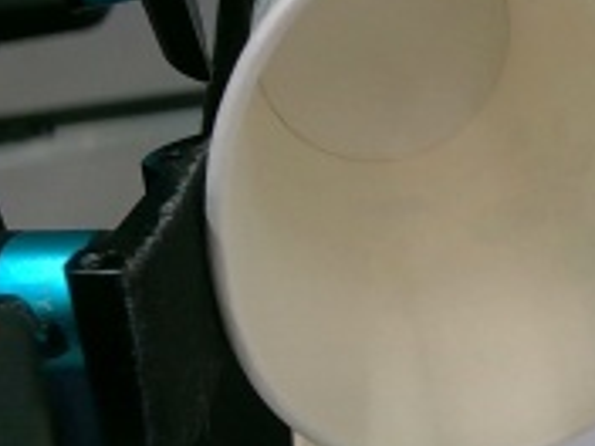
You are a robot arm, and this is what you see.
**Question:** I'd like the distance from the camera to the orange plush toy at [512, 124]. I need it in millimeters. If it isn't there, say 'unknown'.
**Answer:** unknown

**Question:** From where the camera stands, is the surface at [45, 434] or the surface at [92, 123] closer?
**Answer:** The surface at [45, 434].

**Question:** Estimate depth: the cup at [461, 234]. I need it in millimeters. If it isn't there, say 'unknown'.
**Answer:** 119 mm.

